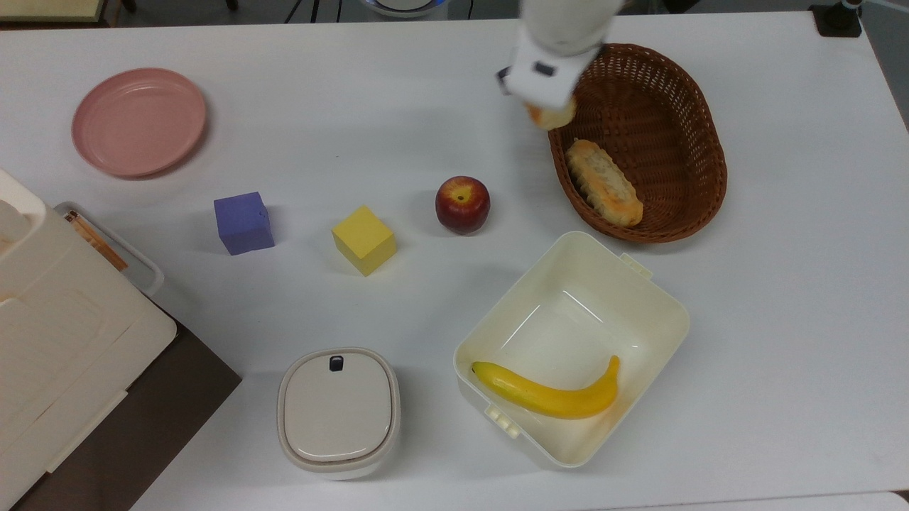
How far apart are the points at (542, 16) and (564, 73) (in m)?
0.07
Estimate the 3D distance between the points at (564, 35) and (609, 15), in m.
0.05
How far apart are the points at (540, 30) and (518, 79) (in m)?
0.05
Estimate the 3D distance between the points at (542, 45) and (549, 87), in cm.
4.0
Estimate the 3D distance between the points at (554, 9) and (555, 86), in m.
0.10
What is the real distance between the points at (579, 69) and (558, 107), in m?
0.04
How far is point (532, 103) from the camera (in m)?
0.62
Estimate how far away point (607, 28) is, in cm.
58.0
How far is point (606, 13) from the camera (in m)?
0.52
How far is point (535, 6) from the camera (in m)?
0.54
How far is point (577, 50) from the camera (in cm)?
58.6
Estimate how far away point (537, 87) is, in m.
0.61
